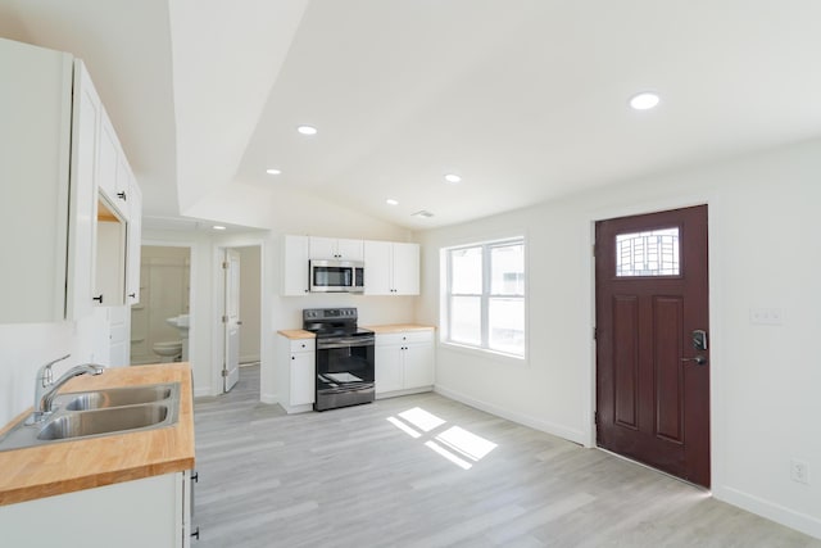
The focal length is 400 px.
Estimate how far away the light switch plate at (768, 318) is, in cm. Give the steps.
Endpoints: (749, 316), (783, 316)
Real size ≈ 21.2 cm
Size in the image = 783 − 749 = 34 px
Distance from the camera = focal length × real size / size in the image = 400 × 21.2 / 34 = 249.4 cm
